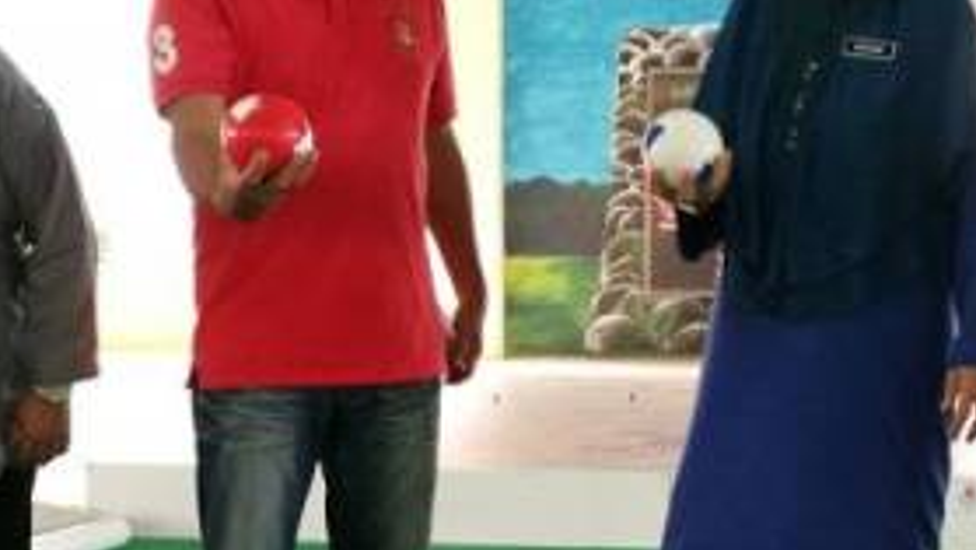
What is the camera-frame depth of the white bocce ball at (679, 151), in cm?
223.8
